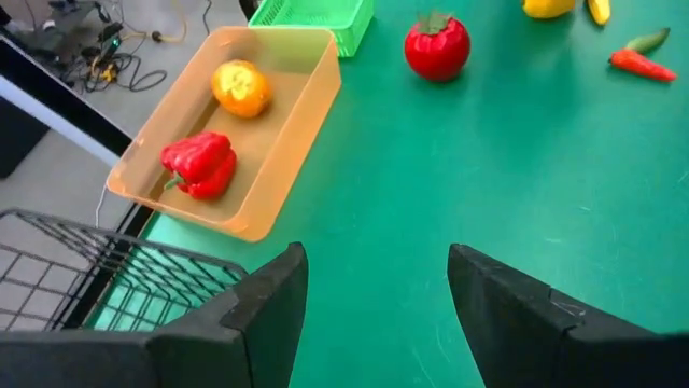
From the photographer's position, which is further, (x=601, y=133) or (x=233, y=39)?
(x=233, y=39)

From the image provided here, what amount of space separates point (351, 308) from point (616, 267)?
215 millimetres

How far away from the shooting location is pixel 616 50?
360 mm

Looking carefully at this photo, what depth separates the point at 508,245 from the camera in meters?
0.299

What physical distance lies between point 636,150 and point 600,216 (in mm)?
75

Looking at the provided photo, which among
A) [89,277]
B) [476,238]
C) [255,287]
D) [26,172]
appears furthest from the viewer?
[26,172]

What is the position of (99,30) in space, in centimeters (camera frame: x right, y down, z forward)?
(-184.8, -124.1, 257.0)

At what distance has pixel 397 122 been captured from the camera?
0.392 metres

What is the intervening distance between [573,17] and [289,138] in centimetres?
35.2

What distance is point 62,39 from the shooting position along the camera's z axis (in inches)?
96.51

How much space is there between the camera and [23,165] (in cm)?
206.4

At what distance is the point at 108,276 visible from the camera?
0.394m

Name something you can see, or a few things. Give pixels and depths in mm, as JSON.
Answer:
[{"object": "red pepper", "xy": [199, 163], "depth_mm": 366}]

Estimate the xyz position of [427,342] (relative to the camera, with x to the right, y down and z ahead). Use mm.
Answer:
(65, 117, 281)

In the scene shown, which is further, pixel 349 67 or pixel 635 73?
pixel 349 67

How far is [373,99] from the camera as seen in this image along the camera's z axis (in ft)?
1.370

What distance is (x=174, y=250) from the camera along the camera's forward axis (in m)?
0.237

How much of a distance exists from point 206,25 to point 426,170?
7.849 ft
